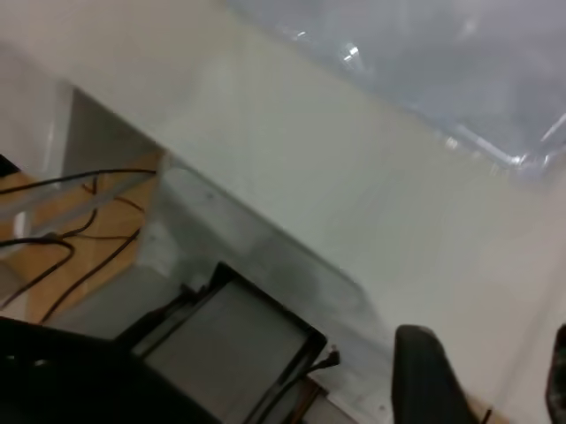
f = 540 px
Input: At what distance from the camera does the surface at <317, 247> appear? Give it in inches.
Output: 14.8 in
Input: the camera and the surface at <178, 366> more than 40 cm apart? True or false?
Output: true
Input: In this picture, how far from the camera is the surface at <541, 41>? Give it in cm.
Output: 25.3 cm
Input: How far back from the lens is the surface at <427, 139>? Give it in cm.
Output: 30.3 cm
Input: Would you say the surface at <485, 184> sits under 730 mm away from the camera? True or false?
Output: true
